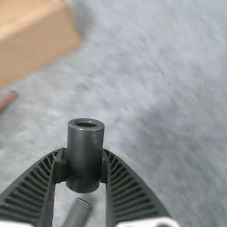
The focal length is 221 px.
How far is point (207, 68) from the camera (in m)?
0.248
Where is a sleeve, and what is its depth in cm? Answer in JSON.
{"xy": [85, 142], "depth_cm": 11.6}
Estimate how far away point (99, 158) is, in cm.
12.3
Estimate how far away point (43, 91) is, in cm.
29.2
